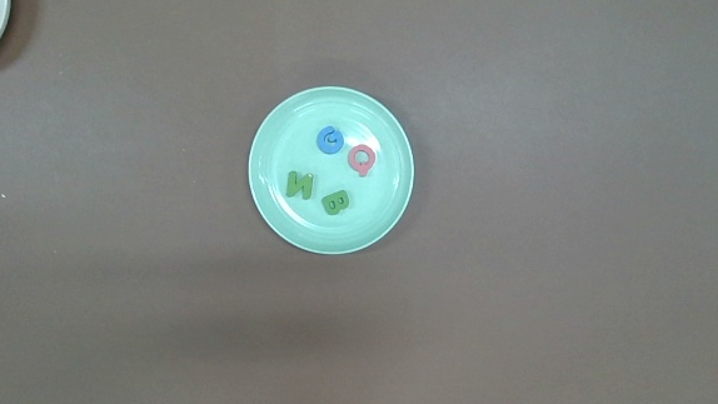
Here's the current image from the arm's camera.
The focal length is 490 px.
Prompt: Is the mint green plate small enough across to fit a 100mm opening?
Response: no

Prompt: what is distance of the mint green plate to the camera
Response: 602mm

